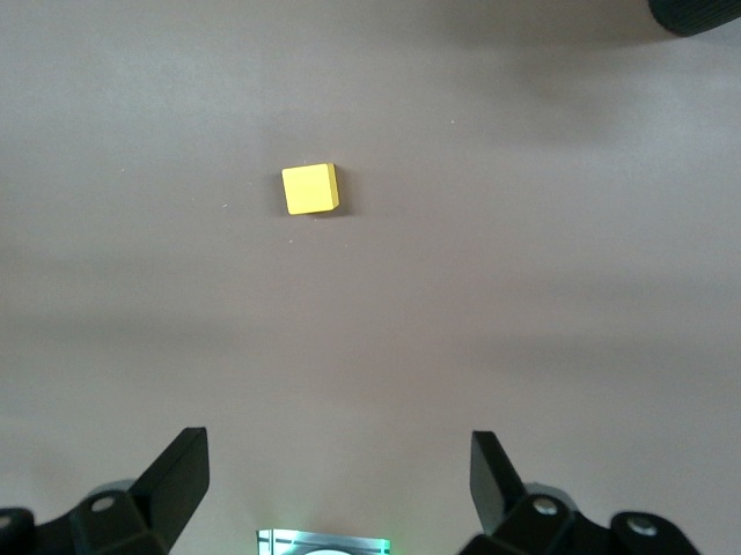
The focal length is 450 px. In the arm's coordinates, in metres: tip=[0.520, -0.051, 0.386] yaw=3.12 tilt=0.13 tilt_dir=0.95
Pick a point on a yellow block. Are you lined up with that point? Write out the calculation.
Yellow block: at (309, 185)
Going straight down, the gripper lands at: (385, 255)
Error right in the picture ≈ -0.079 m
Error up in the picture ≈ 0.085 m
Picture right, in the arm's axes = (cos(yaw), sin(yaw)) = (cos(3.12), sin(3.12)) = (-1.000, 0.022)
Picture up, in the arm's axes = (-sin(yaw), cos(yaw)) = (-0.022, -1.000)
Move = error right × picture right + error up × picture up = -0.079 × (-1.000, 0.022) + 0.085 × (-0.022, -1.000) = (0.077, -0.087) m
New position = tip + move = (0.520, -0.051) + (0.077, -0.087) = (0.597, -0.138) m
Distance to move = √(0.077² + (-0.087)²) = 0.116 m
Lined up (within 0.02 m)? 0.116 ≥ 0.02, so no
